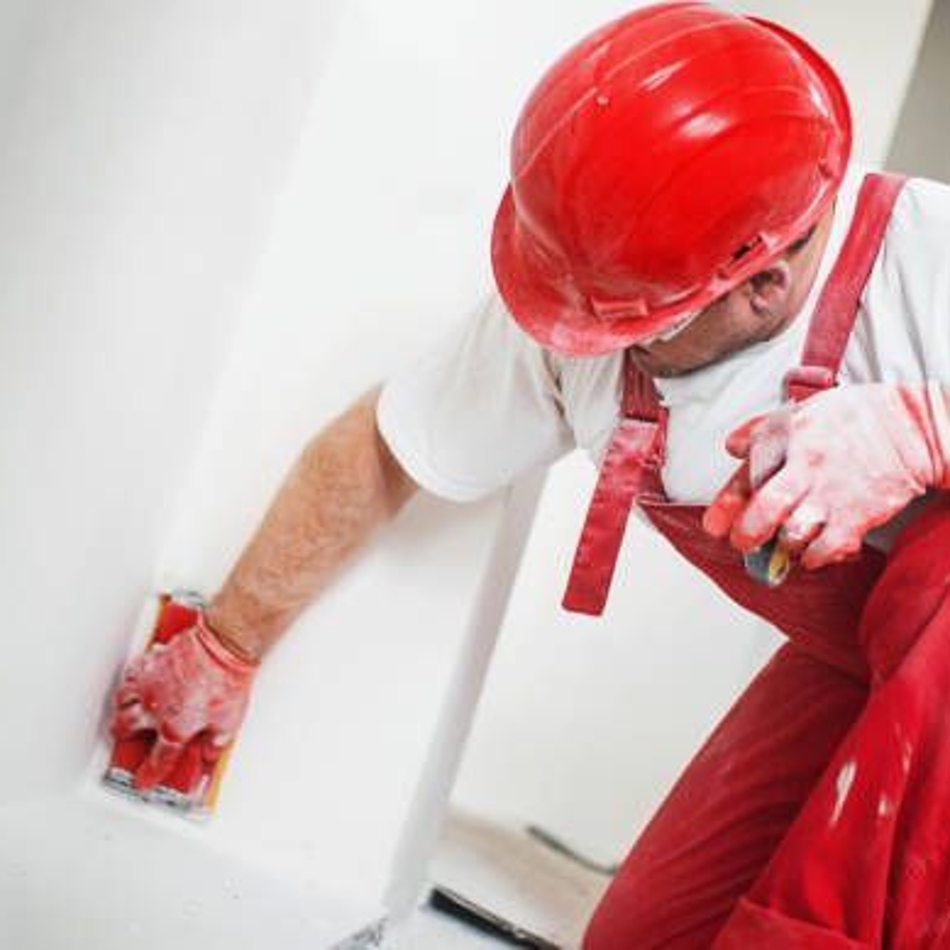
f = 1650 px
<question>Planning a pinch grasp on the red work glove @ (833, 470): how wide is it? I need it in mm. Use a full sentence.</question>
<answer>In reality, the red work glove @ (833, 470) is 107 mm wide.</answer>
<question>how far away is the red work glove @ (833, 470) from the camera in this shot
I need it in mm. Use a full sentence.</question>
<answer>Looking through the camera, the red work glove @ (833, 470) is about 1119 mm away.</answer>
